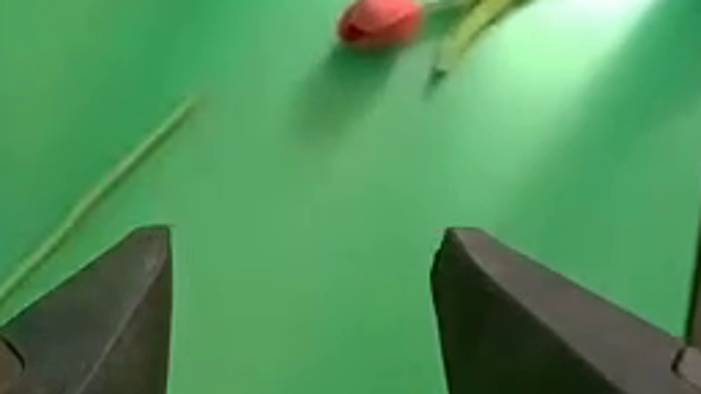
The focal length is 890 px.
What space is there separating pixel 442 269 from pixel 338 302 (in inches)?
12.24

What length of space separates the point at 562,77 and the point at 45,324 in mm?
479

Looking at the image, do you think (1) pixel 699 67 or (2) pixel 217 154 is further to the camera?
(1) pixel 699 67

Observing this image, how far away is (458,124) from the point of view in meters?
0.486

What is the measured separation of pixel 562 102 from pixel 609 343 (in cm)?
45.3

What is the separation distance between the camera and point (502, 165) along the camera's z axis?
0.482 metres

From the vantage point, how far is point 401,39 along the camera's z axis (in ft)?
1.632

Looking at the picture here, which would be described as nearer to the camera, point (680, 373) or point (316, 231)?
point (680, 373)

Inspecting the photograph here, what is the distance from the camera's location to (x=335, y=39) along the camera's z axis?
0.487m

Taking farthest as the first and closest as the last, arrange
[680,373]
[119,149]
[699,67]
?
[699,67] > [119,149] > [680,373]

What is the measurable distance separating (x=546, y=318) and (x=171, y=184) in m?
0.344

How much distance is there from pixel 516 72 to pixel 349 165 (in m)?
0.127

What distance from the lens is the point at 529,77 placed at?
51.8 centimetres

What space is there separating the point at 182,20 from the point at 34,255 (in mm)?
155

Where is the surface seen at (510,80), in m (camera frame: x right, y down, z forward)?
(0.086, -0.066, 0.514)

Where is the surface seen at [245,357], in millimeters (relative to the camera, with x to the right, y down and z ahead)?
(-47, 68, 386)

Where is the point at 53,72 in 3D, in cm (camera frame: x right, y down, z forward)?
(-14.7, -6.1, 41.9)

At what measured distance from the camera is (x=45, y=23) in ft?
1.417

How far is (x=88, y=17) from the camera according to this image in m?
0.441

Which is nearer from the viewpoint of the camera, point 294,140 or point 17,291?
point 17,291

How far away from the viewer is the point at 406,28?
48.5 centimetres

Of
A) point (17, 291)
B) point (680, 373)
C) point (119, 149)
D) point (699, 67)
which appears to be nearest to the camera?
point (680, 373)

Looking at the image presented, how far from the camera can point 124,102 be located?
0.425 meters
